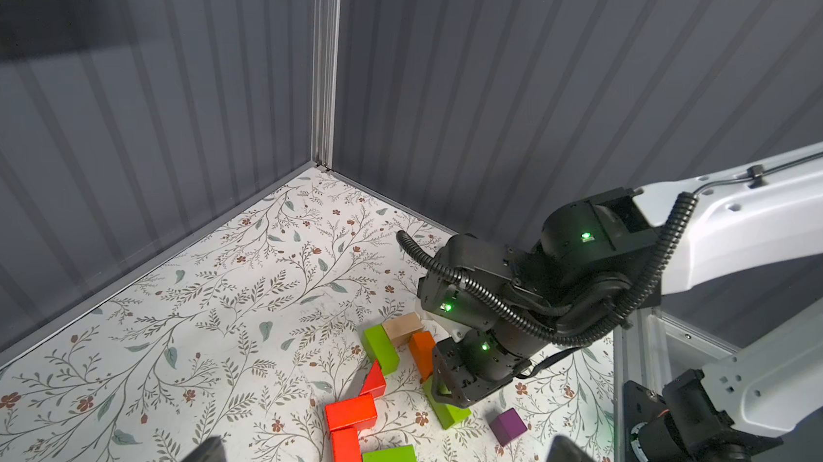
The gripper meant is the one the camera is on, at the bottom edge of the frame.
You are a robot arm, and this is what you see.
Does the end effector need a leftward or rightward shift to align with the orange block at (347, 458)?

left

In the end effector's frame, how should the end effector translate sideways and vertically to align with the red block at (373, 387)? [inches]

0.6 in left, 9.1 in down

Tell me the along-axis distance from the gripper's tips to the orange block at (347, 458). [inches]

6.7 in

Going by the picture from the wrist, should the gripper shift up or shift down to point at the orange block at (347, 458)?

down

